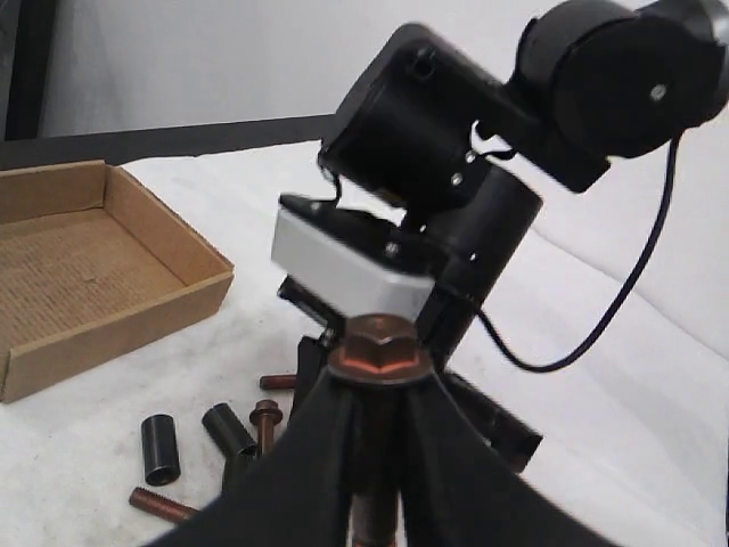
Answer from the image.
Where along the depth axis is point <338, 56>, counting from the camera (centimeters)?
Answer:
approx. 91.3 cm
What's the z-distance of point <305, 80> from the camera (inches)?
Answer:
approx. 38.0 in
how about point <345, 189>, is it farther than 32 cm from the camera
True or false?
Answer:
true
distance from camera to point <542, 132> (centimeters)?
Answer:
approx. 25.6 cm
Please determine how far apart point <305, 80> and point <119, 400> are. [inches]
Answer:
approx. 29.1 in
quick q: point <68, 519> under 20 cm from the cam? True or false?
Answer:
false
